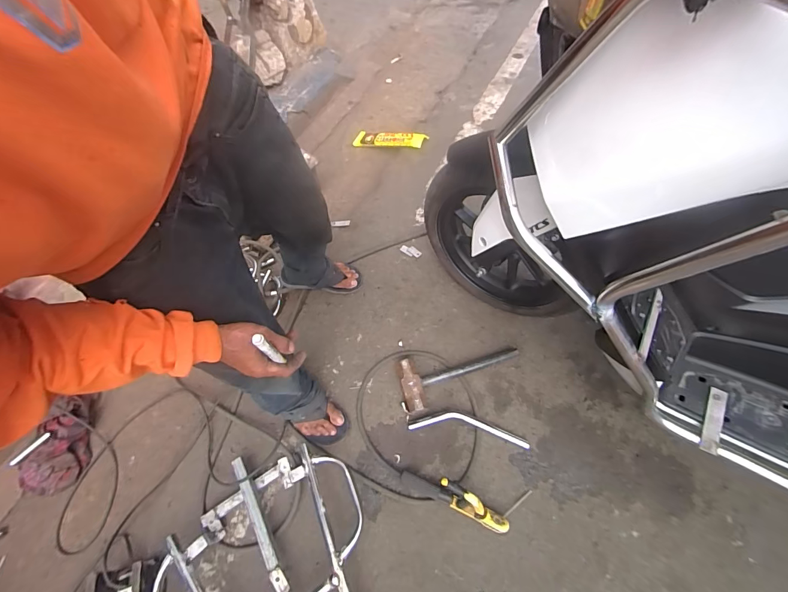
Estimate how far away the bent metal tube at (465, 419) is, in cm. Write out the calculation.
Opposite edges: (407, 424), (530, 445)
Physical span ≈ 31.8 cm
Apparent span = √((530 - 407)² + (445 - 424)²) = 125 px
Focal length ≈ 360 px
Depth = focal length × physical span / apparent span = 360 × 31.8 / 125 = 91.6 cm
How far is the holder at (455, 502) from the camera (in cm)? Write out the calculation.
Opposite edges: (402, 470), (509, 528)
Physical span ≈ 27.4 cm
Apparent span = √((509 - 402)² + (528 - 470)²) = 122 px
Depth = focal length × physical span / apparent span = 360 × 27.4 / 122 = 80.9 cm
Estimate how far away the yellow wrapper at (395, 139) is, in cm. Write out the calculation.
Opposite edges: (355, 137), (427, 139)
Physical span ≈ 30.8 cm
Apparent span = √((427 - 355)² + (139 - 137)²) = 72 px
Depth = focal length × physical span / apparent span = 360 × 30.8 / 72 = 154.0 cm
